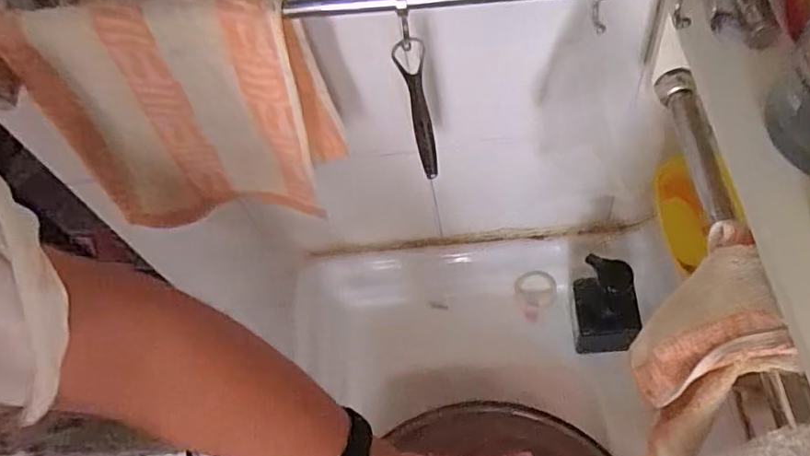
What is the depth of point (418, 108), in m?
0.437
